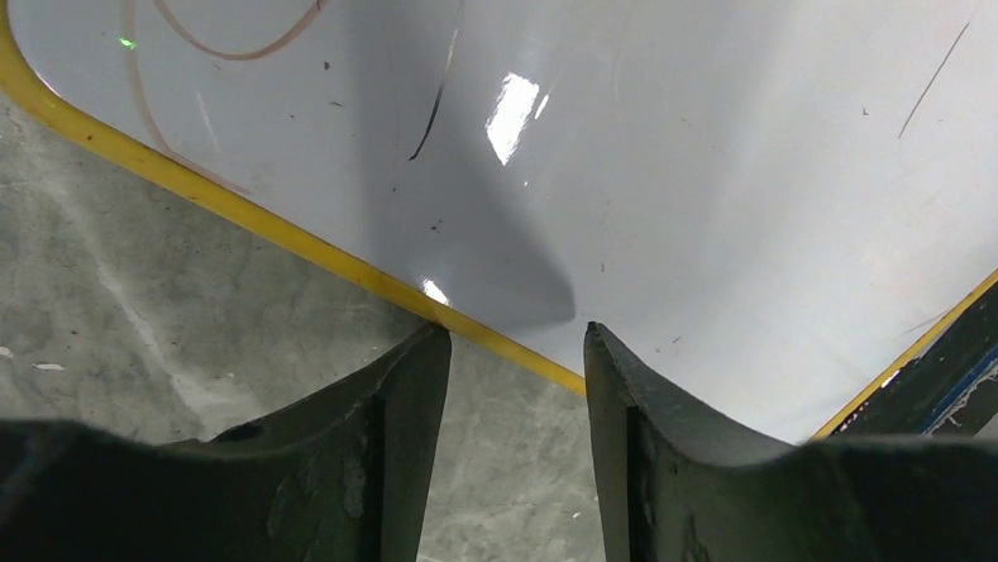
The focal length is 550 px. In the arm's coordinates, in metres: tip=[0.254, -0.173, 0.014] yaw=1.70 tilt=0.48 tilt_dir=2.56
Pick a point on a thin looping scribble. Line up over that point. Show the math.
Thin looping scribble: pixel (434, 114)
Spot straight below the gripper: (505, 316)
Offset right in the image ≈ -0.016 m
Offset up in the image ≈ 0.058 m
Image right, in the arm's axes = (cos(yaw), sin(yaw)) = (cos(1.70), sin(1.70)) = (-0.129, 0.992)
Image up, in the arm's axes = (-sin(yaw), cos(yaw)) = (-0.992, -0.129)
Move = offset right × image right + offset up × image up = -0.016 × (-0.129, 0.992) + 0.058 × (-0.992, -0.129) = (-0.055, -0.023) m
Goal = tip + move = (0.254, -0.173) + (-0.055, -0.023) = (0.199, -0.196) m
Distance to move = √((-0.055)² + (-0.023)²) = 0.060 m
Lined up before the move (within 0.02 m)? 0.060 ≥ 0.02, so no
